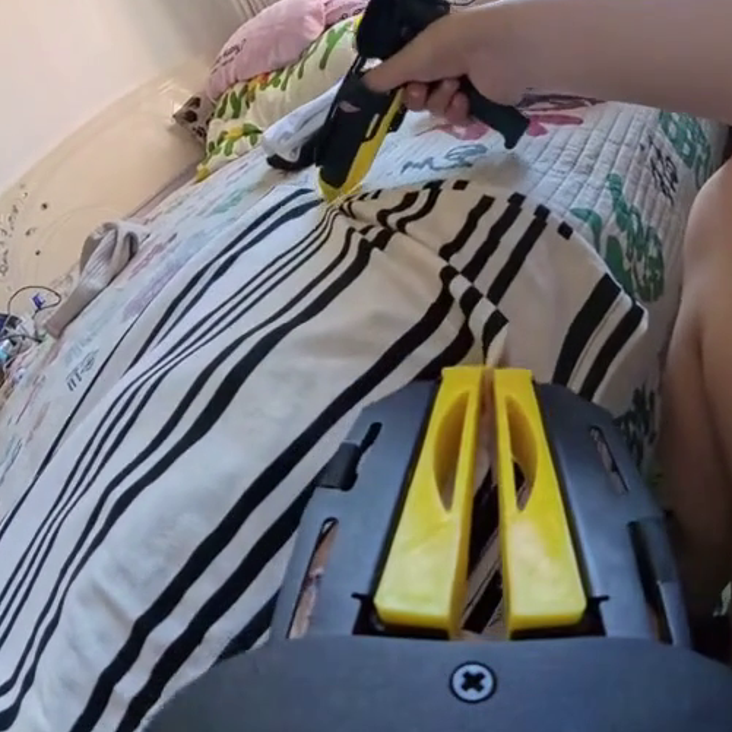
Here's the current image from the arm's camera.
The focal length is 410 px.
Question: Can you tell how far pixel <494, 120> is from the camera?
(1) 53.2 centimetres (2) 26.0 centimetres
Answer: (2) 26.0 centimetres

Question: In this picture, how far from the camera is pixel <583, 119>?
(1) 31.1 centimetres (2) 20.3 centimetres (3) 47.9 centimetres (4) 73.7 centimetres
Answer: (1) 31.1 centimetres

Question: Next: pixel <398, 325> or pixel <421, 54>, which is closer to the camera?
(1) pixel <398, 325> (2) pixel <421, 54>
Answer: (1) pixel <398, 325>

Question: Need depth of pixel <195, 108> from the camera.
(1) 195.5 centimetres (2) 276.9 centimetres
Answer: (1) 195.5 centimetres

Question: Could you tell me how far apart pixel <583, 235> and pixel <398, 325> really are?
(1) 24.0 centimetres (2) 14.9 centimetres
Answer: (2) 14.9 centimetres

Question: How far back from the lens is pixel <342, 158>?
(1) 30.7 centimetres (2) 9.3 centimetres (3) 56.0 centimetres (4) 16.9 centimetres
Answer: (1) 30.7 centimetres

Question: How far apart are pixel <421, 54> and pixel <195, 108> in real space, point to point?
(1) 232.1 centimetres (2) 402.5 centimetres (3) 698.0 centimetres (4) 133.8 centimetres
Answer: (1) 232.1 centimetres

Question: Can you measure pixel <583, 119> to pixel <494, 120>?
(1) 3.6 centimetres (2) 7.0 centimetres (3) 1.9 centimetres (4) 13.5 centimetres
Answer: (4) 13.5 centimetres

